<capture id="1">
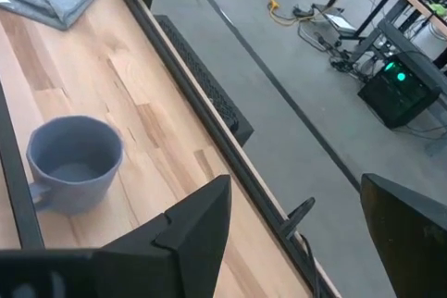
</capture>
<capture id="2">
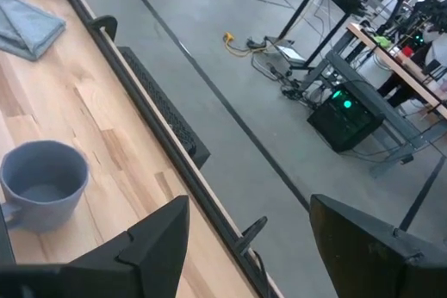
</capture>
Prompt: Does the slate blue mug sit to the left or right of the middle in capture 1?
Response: left

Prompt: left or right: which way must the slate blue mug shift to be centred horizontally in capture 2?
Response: right

